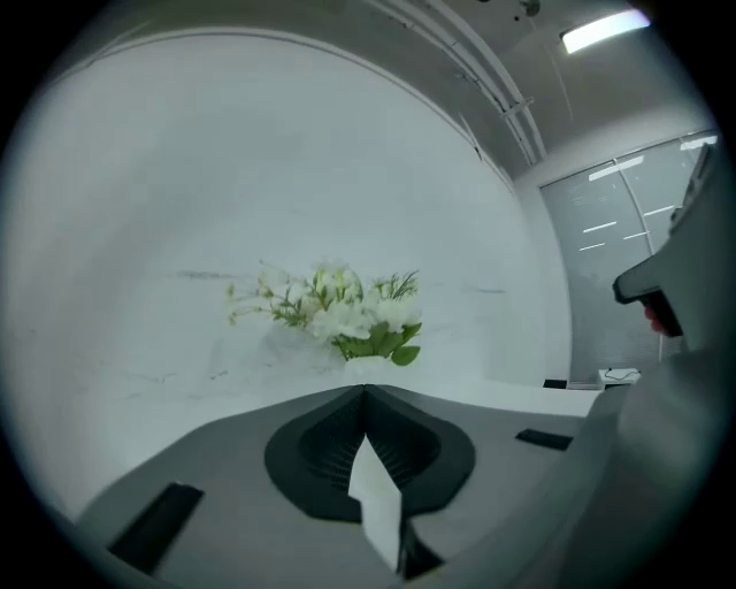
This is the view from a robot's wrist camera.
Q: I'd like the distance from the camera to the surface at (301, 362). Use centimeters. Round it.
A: 25 cm.
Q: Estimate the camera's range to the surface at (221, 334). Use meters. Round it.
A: 0.20 m.
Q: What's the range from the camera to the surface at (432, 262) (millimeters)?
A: 445 mm.
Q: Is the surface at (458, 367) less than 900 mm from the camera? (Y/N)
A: Y.
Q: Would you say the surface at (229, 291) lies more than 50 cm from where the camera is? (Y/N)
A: N.
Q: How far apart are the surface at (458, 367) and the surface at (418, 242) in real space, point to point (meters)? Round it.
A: 0.37 m.
